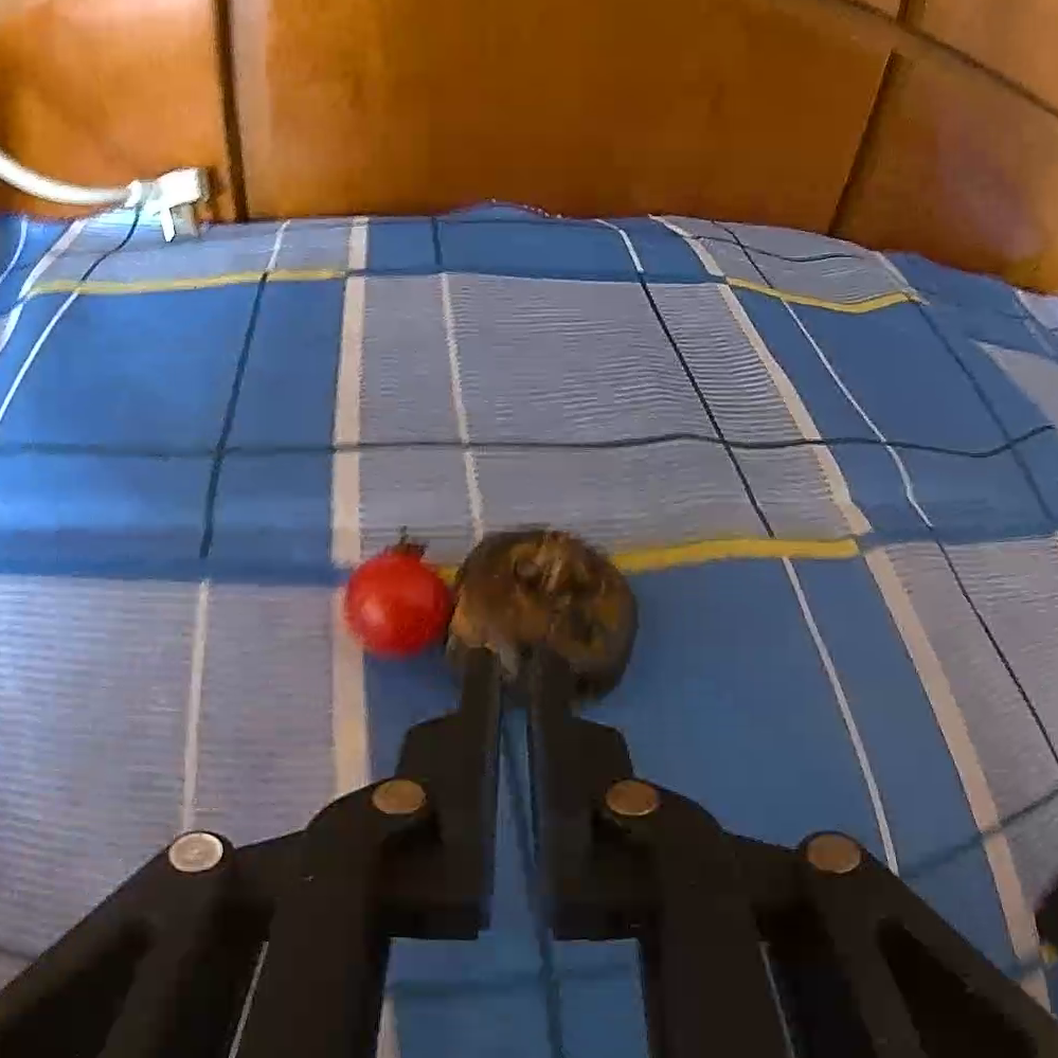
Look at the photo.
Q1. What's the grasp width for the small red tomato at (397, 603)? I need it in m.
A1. 0.025 metres.

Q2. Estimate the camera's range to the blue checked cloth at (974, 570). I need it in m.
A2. 0.202 metres.

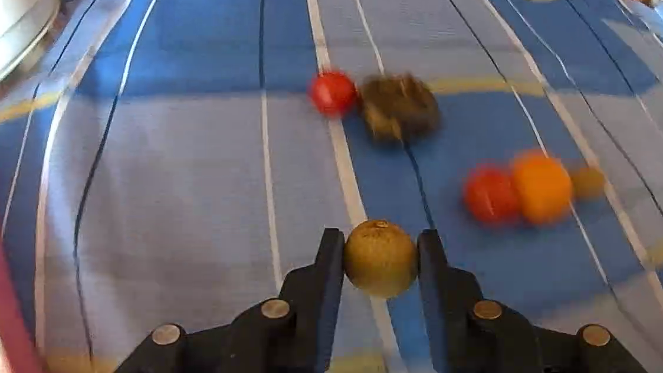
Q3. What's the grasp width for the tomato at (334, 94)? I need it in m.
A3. 0.025 metres.

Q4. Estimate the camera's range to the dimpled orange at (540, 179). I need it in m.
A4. 0.175 metres.

